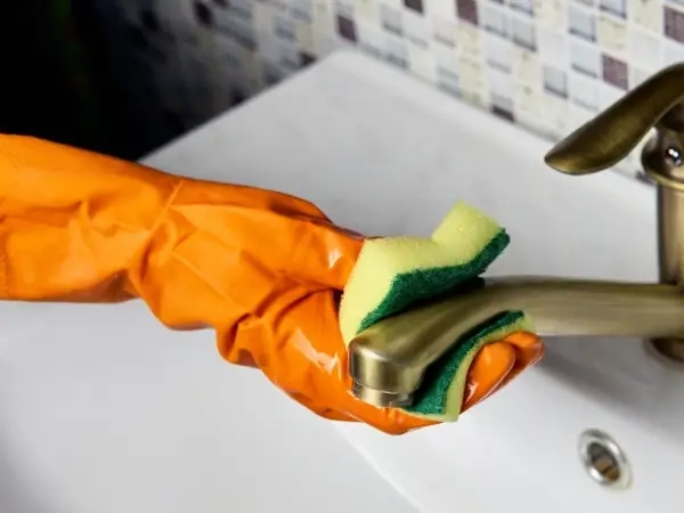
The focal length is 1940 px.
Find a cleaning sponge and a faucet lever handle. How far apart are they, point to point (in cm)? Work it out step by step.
Cleaning sponge: at (423, 281), depth: about 77.5 cm
Faucet lever handle: at (638, 116), depth: about 78.9 cm
Offset across the image: about 11.0 cm
Depth offset = 78.9 - 77.5 = 1.4 cm
Total distance = sqrt(offset across the image^2 + depth offset^2) = sqrt(11.0^2 + 1.4^2) = 11.1 cm
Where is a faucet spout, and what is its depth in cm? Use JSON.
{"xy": [540, 301], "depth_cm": 81.7}
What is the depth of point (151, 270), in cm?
86.2
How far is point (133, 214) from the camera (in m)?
0.856
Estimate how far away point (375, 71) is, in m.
1.136
